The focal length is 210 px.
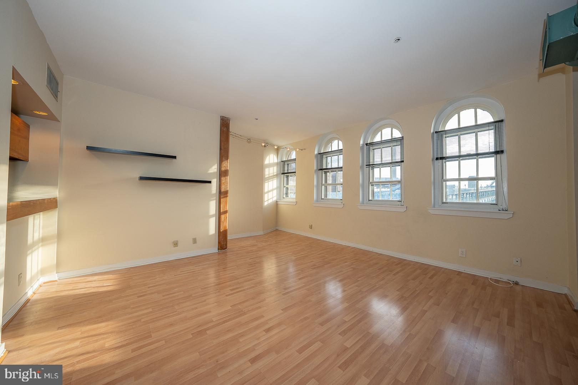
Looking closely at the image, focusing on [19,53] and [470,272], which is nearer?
[19,53]

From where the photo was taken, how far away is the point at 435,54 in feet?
8.21

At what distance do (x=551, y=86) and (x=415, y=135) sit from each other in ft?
5.51

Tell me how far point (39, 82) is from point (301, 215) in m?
5.47

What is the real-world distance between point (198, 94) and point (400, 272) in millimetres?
4523

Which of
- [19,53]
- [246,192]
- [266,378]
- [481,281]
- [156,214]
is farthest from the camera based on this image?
[246,192]

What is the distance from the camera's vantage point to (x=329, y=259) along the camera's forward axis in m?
4.06

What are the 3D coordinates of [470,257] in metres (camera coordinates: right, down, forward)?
(2.96, 1.06, 3.40)

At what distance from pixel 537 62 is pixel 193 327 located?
5.04 metres

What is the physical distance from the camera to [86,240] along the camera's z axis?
3.18m

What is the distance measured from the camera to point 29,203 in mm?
2055

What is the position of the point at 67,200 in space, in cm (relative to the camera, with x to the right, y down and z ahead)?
(-325, 12, 305)

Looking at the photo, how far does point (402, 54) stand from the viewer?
2.52 m

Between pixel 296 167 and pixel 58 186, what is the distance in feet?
16.7

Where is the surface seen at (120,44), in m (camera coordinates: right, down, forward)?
(-1.95, -1.72, 2.42)

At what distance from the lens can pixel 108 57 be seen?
2.65 m

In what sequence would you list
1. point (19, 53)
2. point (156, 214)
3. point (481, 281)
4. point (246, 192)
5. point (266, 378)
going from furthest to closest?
point (246, 192), point (156, 214), point (481, 281), point (19, 53), point (266, 378)

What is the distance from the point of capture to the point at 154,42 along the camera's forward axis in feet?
7.78

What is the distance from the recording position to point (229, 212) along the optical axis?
19.1 ft

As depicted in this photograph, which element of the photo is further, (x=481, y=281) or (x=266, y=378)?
(x=481, y=281)

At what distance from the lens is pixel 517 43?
2324mm

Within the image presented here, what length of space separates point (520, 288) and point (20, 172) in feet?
21.6

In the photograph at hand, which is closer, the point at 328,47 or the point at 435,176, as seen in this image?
the point at 328,47
